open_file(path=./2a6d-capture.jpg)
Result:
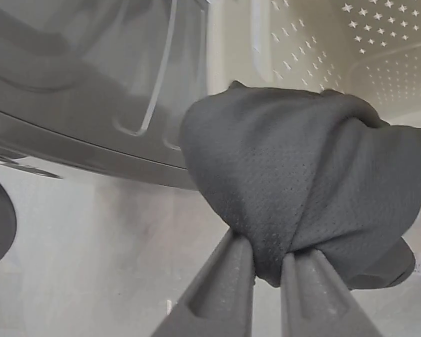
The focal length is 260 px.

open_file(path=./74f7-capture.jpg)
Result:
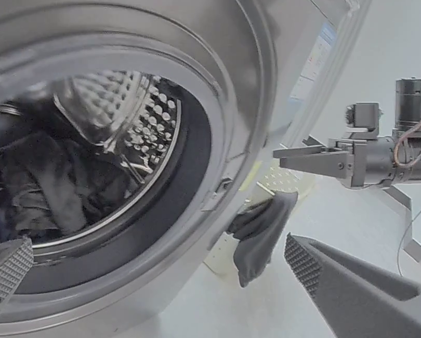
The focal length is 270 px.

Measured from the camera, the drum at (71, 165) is 0.388 m away.
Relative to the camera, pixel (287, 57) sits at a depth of 0.276 m.
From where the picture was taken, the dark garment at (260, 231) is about 0.697 m away.
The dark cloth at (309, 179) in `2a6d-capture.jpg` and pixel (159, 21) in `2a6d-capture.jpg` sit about 0.386 m from each other.
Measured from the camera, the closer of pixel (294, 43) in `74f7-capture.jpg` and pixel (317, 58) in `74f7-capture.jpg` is pixel (294, 43) in `74f7-capture.jpg`.
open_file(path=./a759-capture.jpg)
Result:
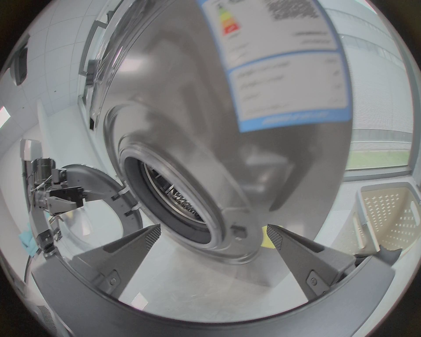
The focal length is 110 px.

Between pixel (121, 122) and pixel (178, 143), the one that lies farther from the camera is pixel (121, 122).
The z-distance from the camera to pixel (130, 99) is 0.103 m.
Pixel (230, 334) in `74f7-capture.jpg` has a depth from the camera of 0.711 m.
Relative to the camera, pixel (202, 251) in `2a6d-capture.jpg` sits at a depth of 0.578 m.
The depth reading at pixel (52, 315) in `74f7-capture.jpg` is 0.316 m.
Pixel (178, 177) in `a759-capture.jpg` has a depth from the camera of 0.144 m.
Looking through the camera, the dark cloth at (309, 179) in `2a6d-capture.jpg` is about 0.079 m away.
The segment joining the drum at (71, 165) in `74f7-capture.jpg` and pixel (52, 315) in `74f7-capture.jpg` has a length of 0.222 m.
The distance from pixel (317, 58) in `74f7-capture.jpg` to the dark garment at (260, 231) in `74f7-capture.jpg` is 0.469 m.
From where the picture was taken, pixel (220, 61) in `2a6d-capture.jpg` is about 0.142 m away.
